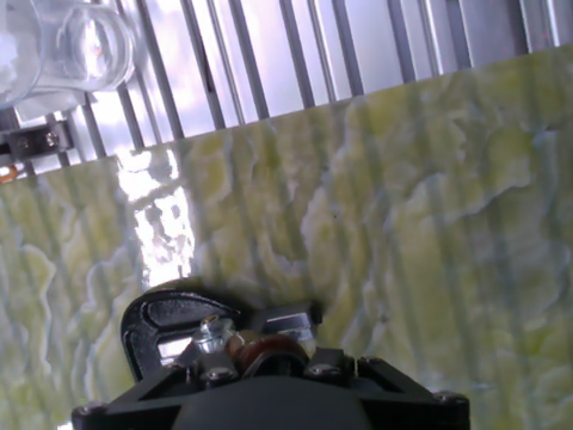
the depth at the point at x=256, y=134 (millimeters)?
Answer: about 454 millimeters
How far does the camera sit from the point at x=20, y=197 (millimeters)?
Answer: about 528 millimeters
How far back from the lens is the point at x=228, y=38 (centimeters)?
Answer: about 44.2 centimeters
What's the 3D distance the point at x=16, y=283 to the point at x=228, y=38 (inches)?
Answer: about 13.1 inches
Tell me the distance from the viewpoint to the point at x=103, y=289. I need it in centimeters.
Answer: about 52.9 centimeters
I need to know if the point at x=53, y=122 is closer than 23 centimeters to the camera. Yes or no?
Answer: no
